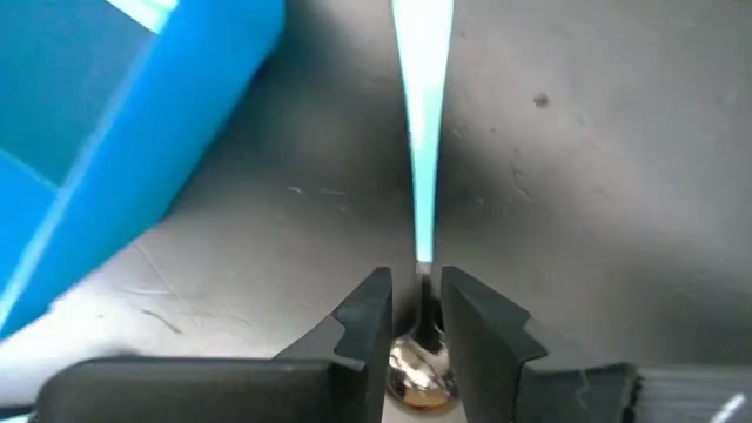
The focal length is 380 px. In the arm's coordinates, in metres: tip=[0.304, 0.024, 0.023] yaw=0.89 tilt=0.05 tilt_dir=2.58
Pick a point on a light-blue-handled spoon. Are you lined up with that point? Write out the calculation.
Light-blue-handled spoon: pixel (421, 129)
Spot straight below the gripper: (406, 235)
Gap right in the picture ≈ 0.004 m
Gap up in the picture ≈ 0.040 m
Picture right, in the arm's axes = (cos(yaw), sin(yaw)) = (cos(0.89), sin(0.89)) = (0.629, 0.777)
Picture up, in the arm's axes = (-sin(yaw), cos(yaw)) = (-0.777, 0.629)
Move = gap right * picture right + gap up * picture up = 0.004 * (0.629, 0.777) + 0.040 * (-0.777, 0.629) = (-0.029, 0.028) m
Goal = tip + move = (0.304, 0.024) + (-0.029, 0.028) = (0.275, 0.052) m
Length of the move = sqrt((-0.029)^2 + 0.028^2) = 0.040 m
Lined up (within 0.02 m)? 0.040 >= 0.02, so no
